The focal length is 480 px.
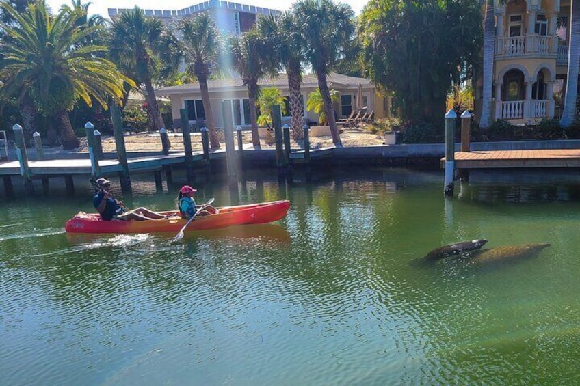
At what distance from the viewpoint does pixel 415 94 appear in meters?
21.7

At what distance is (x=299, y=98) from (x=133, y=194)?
10.3 meters

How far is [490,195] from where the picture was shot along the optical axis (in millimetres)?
15344

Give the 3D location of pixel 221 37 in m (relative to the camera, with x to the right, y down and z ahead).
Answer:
(-3.28, -7.52, 23.03)

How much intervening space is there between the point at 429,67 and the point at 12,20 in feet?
85.0

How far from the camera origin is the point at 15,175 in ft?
65.4

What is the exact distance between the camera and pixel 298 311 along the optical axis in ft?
25.3

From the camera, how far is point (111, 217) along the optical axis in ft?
40.4

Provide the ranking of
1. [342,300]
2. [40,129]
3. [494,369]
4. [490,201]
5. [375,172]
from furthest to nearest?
[40,129], [375,172], [490,201], [342,300], [494,369]

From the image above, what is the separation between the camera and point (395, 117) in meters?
25.3

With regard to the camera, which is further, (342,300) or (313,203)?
(313,203)

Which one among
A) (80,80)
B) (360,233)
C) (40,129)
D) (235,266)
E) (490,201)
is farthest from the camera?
(40,129)

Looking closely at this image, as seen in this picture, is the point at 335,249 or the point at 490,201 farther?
the point at 490,201

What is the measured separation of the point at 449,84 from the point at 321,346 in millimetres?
17810

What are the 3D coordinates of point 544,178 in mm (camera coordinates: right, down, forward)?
(9333, -526, 17484)

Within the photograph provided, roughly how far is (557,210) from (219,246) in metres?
9.22

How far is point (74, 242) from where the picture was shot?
12.1 m

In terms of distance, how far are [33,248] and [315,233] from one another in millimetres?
7010

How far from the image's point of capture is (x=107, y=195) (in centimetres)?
1239

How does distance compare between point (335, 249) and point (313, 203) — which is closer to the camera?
point (335, 249)

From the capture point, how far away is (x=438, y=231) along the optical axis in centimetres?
1173

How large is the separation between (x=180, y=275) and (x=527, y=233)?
7.92 meters

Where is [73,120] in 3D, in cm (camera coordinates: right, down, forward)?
(-1504, -504, 3316)
